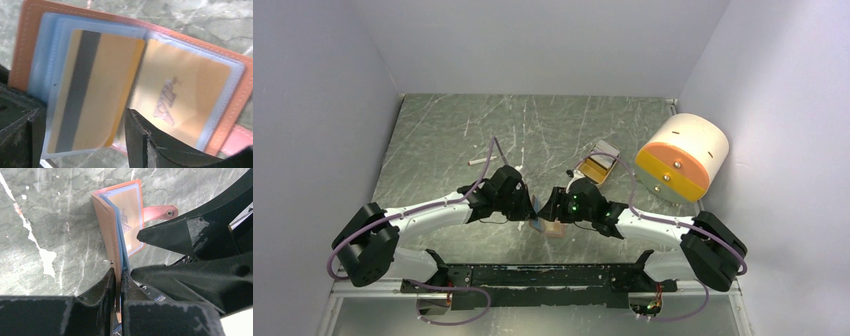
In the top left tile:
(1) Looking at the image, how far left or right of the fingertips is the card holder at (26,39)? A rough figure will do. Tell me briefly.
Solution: Around 3 centimeters left.
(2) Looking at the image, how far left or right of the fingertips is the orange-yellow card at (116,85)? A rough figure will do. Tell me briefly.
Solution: Around 2 centimeters right.
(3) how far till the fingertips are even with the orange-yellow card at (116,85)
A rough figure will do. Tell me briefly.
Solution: 3 centimeters more.
